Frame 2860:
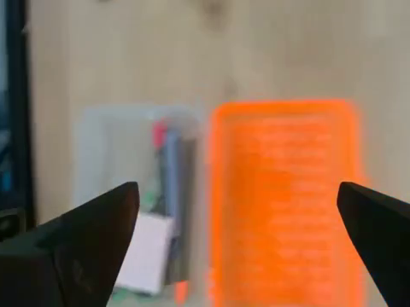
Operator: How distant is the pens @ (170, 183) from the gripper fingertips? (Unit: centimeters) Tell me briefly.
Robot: Approximately 17.9 cm.
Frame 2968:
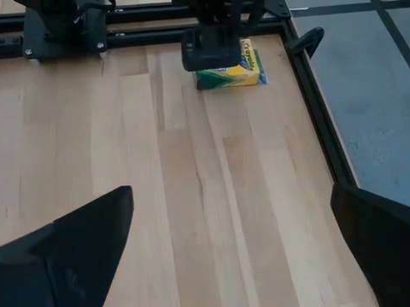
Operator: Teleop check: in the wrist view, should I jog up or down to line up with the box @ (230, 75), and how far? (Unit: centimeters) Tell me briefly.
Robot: A correction of 1.7 cm up.
